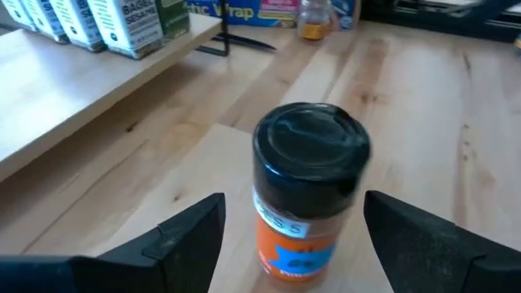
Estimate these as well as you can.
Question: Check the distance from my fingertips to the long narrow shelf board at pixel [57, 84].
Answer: 24cm.

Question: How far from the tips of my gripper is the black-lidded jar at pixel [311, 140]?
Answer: 3cm.

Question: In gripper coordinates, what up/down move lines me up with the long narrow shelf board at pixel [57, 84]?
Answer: Up by 3cm.

